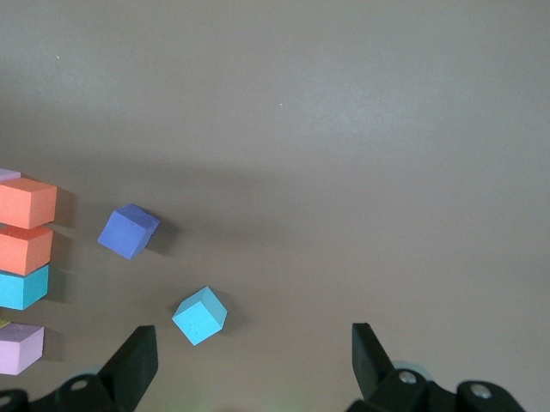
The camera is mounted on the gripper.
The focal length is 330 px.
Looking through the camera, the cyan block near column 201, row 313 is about 54.0 cm away.
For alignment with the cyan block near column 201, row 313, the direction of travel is left.
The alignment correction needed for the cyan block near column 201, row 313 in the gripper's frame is 10.9 cm to the left and 15.6 cm down.
